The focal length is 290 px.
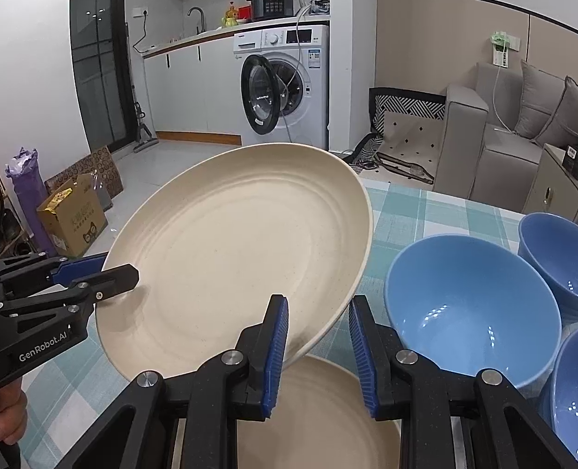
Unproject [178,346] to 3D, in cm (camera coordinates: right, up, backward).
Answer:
(-6.7, -6.6, -15.2)

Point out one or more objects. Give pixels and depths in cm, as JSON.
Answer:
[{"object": "large cream plate", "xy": [234, 256], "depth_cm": 18.9}]

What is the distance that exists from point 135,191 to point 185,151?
0.62m

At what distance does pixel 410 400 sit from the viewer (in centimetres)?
6.1

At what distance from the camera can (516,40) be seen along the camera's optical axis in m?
1.02

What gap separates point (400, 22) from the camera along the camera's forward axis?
1.40 meters

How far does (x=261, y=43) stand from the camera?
140.3cm

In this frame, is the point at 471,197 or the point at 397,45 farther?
the point at 397,45

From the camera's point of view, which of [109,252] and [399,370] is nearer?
[399,370]

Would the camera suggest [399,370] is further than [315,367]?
No

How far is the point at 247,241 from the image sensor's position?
7.68 inches

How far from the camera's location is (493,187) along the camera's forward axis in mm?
1051

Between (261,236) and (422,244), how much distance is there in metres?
0.15

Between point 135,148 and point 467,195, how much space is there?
2.64 metres

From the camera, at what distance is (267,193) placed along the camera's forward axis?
0.22 meters

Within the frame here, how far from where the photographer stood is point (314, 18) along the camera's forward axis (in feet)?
4.07

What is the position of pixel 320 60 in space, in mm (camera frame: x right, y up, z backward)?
(152, 946, -1331)

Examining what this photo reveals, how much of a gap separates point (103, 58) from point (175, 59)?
72.2 centimetres
